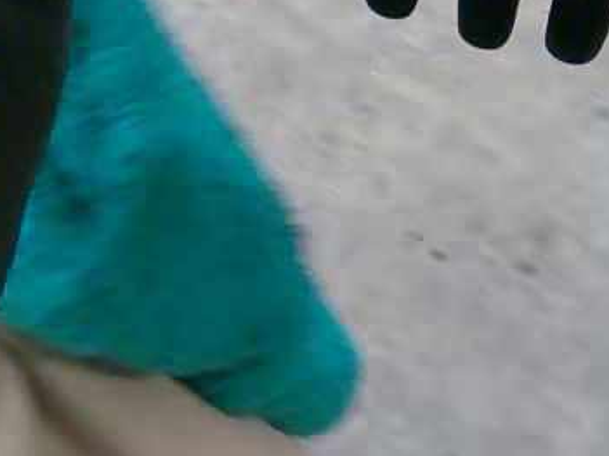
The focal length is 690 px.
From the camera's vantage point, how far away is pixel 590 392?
533mm

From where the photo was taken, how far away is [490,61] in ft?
1.869

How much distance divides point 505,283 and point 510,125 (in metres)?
0.131

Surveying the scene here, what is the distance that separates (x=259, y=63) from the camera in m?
0.595

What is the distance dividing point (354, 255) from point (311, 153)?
93mm

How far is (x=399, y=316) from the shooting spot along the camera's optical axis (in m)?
0.560

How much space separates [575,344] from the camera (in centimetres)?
53.9

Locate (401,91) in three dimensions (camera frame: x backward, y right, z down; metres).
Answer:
(-0.577, 0.082, -0.113)

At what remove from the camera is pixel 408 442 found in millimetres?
549

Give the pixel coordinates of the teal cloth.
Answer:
(160, 264)

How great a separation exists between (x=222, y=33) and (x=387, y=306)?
0.882 ft

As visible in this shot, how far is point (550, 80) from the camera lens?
562 millimetres

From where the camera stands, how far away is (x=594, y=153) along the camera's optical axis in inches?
21.70

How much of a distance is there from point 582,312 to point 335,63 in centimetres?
29.1

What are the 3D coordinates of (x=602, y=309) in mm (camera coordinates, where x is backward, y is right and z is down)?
(-538, 245, 66)
